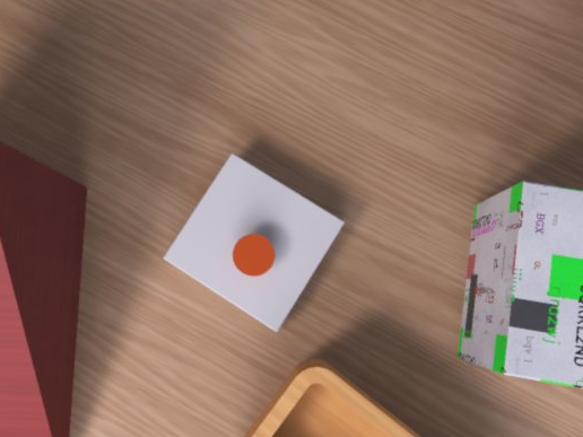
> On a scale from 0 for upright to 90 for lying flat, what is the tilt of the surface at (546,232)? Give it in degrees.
90 deg.
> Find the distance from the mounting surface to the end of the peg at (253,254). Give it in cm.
0.9cm.
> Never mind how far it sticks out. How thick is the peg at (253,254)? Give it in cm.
2.0cm.
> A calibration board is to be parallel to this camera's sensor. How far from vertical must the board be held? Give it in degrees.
83 deg.
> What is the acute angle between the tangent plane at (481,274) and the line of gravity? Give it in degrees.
0 deg.
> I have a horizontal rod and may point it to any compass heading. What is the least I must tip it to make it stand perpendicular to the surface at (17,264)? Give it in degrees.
0 deg.
